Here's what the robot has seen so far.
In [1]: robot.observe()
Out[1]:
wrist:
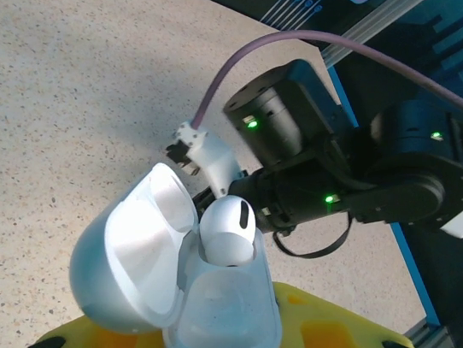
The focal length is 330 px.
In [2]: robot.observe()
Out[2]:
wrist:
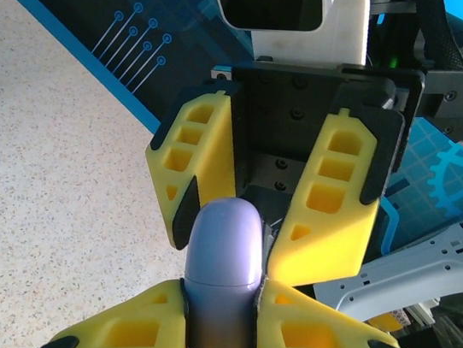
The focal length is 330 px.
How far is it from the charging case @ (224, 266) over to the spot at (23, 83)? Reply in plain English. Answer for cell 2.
Best guess: 51.3 cm.
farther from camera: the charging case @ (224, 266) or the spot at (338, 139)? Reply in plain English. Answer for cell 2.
The spot at (338, 139) lies farther out.
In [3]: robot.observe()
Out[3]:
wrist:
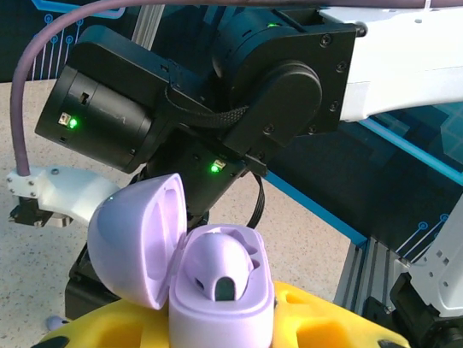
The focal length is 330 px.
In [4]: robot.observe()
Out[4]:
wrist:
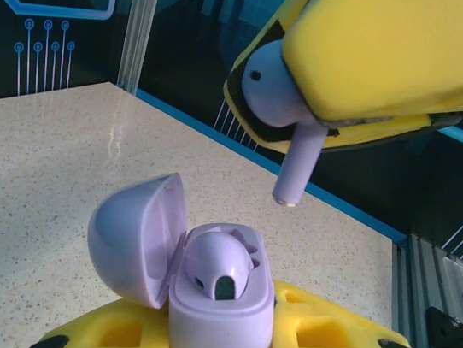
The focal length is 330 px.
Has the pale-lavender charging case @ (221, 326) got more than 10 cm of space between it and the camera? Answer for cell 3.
no
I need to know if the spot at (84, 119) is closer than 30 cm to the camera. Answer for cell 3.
yes
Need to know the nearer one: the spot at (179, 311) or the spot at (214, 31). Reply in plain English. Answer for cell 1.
The spot at (179, 311) is the nearer one.
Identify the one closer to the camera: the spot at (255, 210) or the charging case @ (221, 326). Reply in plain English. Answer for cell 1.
The charging case @ (221, 326) is closest.
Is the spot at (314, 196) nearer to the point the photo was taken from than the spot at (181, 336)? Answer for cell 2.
no
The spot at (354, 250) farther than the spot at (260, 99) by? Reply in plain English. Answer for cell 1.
41.0 cm, approximately.
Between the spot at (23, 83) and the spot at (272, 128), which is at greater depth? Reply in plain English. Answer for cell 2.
I think the spot at (23, 83).
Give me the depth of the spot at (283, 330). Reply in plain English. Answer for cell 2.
It's about 6.8 cm away.
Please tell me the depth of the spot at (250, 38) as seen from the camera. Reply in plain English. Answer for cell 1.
It's about 69.3 cm away.
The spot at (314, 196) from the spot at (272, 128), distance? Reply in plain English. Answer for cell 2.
Approximately 6.1 cm.
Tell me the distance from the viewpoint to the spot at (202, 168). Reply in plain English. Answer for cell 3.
Approximately 20.0 cm.
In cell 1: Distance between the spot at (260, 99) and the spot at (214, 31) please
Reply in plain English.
~45.7 cm
